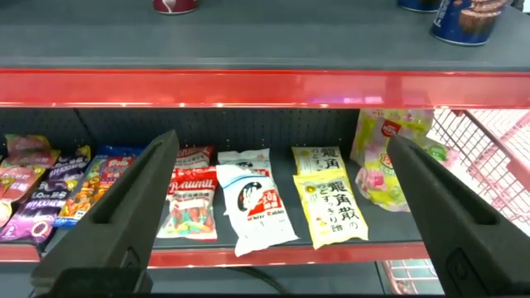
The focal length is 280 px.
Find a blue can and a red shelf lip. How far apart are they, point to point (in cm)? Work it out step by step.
Blue can: pixel (466, 16), depth ≈ 30.8 cm
Red shelf lip: pixel (34, 88), depth ≈ 28.1 cm
Gap in the image plane ≈ 47.1 cm
Depth gap = 30.8 − 28.1 = 2.7 cm
Total distance = √(gap in the image plane² + depth gap²) = √(47.1² + 2.7²) = 47.2 cm
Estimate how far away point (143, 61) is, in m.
0.28
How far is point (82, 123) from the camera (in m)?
0.68
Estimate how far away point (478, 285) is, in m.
0.07
